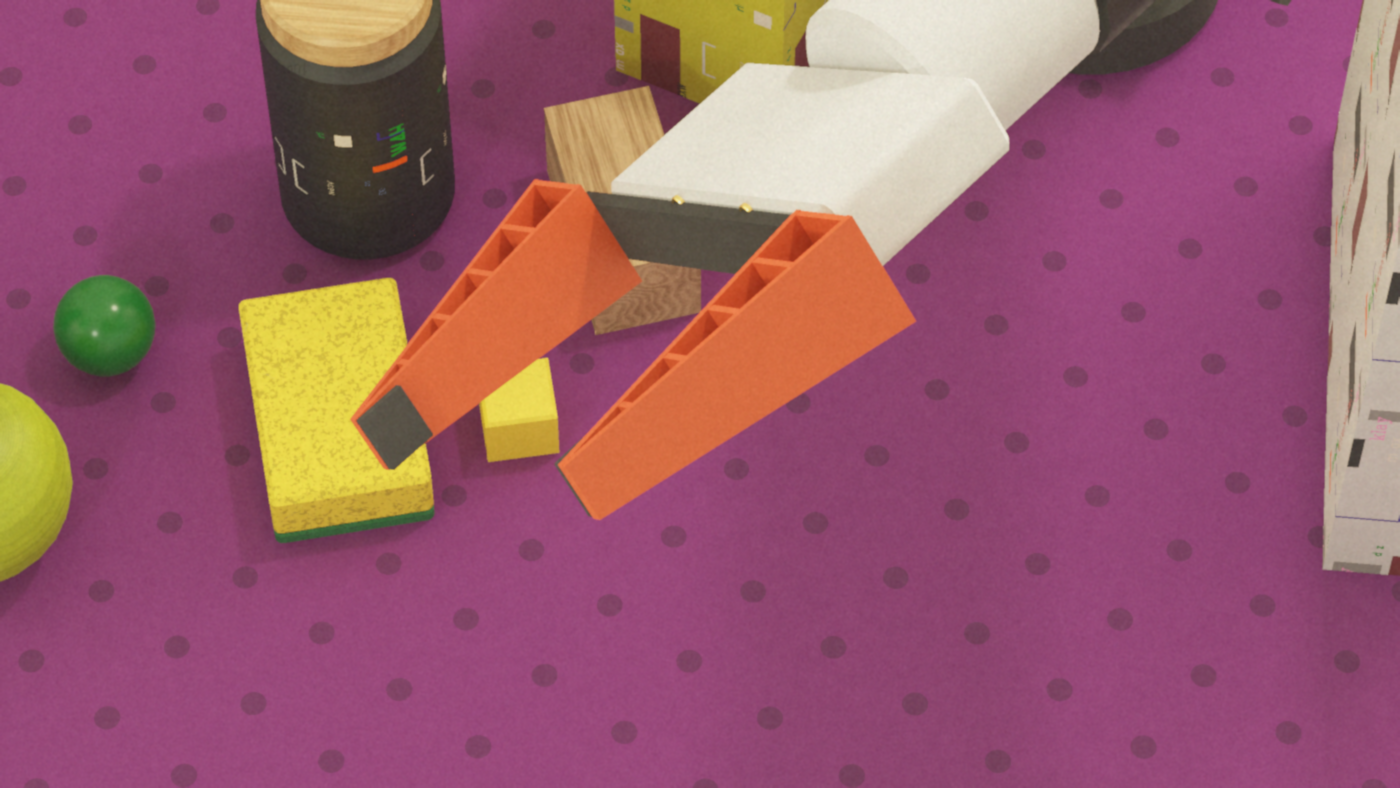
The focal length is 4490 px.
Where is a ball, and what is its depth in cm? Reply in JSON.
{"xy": [104, 325], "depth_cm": 159.0}
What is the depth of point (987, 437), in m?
1.60
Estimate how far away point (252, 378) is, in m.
1.59
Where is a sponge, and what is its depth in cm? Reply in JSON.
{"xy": [314, 405], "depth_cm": 157.9}
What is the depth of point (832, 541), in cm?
158.2
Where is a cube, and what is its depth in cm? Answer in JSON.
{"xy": [521, 416], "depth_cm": 157.9}
